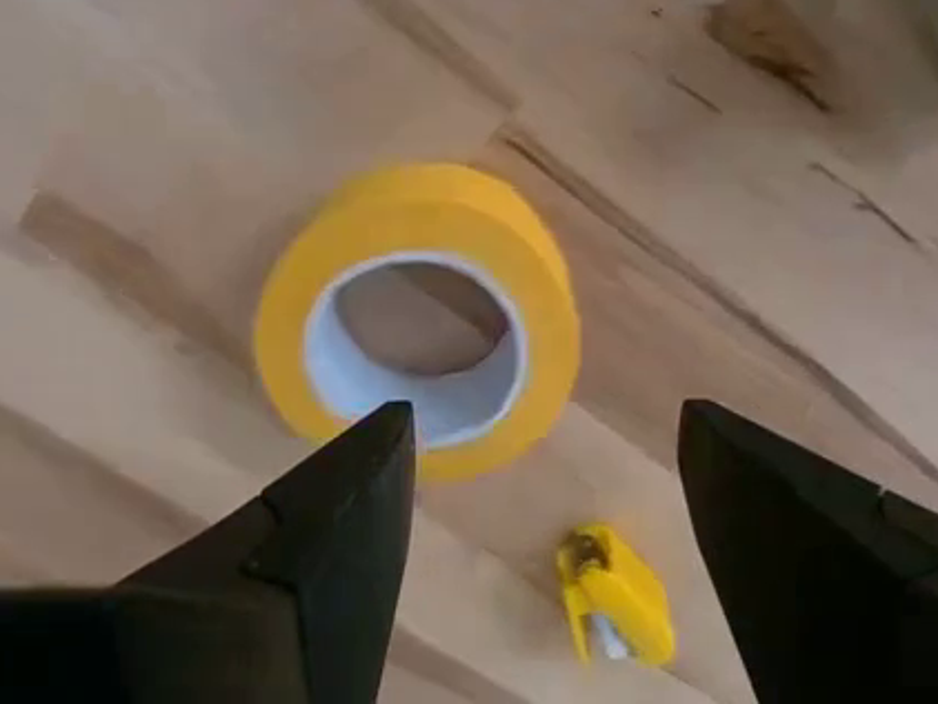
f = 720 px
To be in line with the yellow tape roll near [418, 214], the fingertips should slide 2.2 centimeters left.
In image space, the end effector points at the yellow tape roll after moving up.
